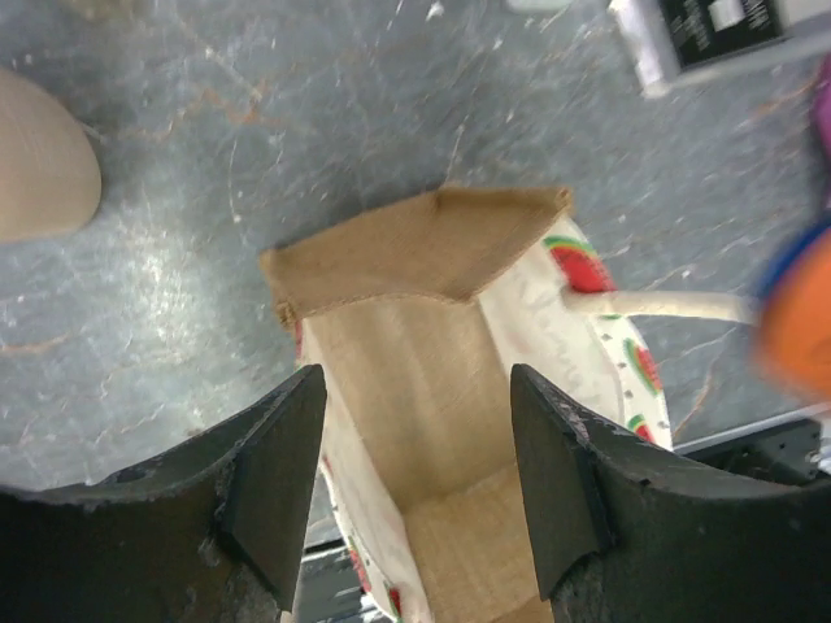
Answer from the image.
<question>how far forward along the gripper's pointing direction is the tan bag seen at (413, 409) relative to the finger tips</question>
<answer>The along-axis distance from the fingertips to the tan bag seen at (413, 409) works out to 9.5 centimetres.</answer>
